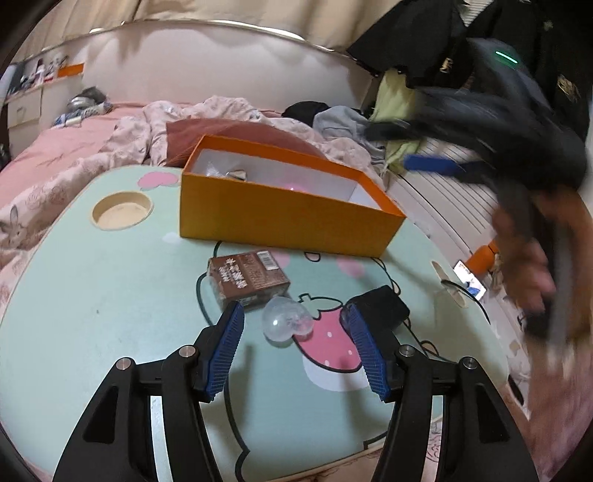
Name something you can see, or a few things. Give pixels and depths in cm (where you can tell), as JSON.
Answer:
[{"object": "orange box", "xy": [285, 219], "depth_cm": 21.2}, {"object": "mint table", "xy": [93, 297]}, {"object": "black cable", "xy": [420, 343]}, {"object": "clear heart-shaped case", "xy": [285, 322]}, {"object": "brown packet", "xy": [248, 282], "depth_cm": 16.3}, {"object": "printed strawberry", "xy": [328, 345], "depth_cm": 16.5}]

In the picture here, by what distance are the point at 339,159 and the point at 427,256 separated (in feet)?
2.091

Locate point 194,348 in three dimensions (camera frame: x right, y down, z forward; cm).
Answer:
(-3.8, 3.8, 7.5)

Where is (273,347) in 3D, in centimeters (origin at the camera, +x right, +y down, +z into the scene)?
(-1.5, 7.0, 15.0)

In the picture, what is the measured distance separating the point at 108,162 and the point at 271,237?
1.343ft

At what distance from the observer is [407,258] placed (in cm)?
31.3

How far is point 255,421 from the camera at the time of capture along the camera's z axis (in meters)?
0.105

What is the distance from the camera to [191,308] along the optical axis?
0.496 ft

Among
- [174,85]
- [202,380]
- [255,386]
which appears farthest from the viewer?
[174,85]

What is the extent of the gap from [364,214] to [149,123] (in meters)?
0.759

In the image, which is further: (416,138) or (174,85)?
(174,85)

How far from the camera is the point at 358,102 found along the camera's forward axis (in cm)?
123.4

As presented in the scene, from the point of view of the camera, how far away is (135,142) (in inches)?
17.71

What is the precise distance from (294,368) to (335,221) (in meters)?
0.143

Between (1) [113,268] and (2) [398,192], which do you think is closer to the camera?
(1) [113,268]

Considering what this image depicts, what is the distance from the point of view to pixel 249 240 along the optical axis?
0.222m

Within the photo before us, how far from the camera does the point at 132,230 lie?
183 millimetres

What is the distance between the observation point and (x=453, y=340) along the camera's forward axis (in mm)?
208
